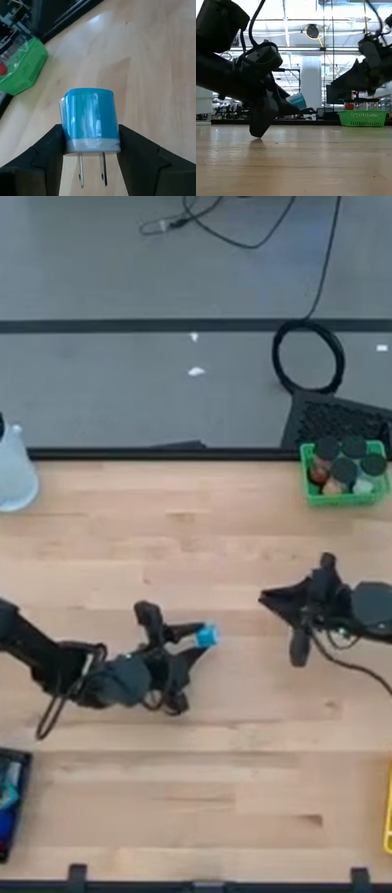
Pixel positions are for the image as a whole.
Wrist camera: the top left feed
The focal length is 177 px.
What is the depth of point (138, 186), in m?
0.075
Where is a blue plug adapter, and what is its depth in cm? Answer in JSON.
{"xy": [90, 121], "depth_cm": 8.7}
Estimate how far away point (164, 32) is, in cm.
20.4
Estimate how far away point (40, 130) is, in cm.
26.5
